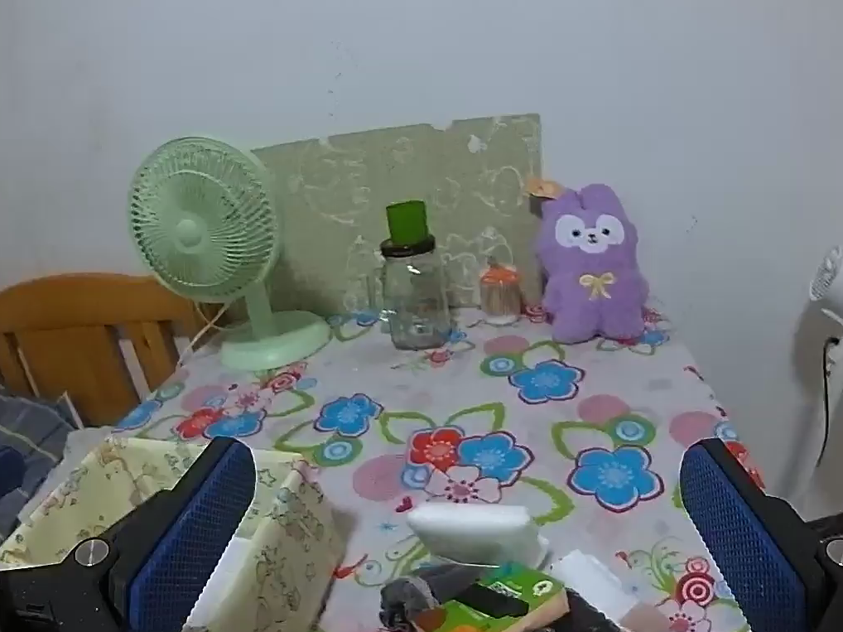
Can you see whether the purple plush toy or the green fan is farther from the camera? The purple plush toy
i wonder if the purple plush toy is wider than 6cm
Answer yes or no. Yes
How far apart, point to point, are the purple plush toy located at (x=589, y=238) and the green fan located at (x=203, y=216)? 47.9cm
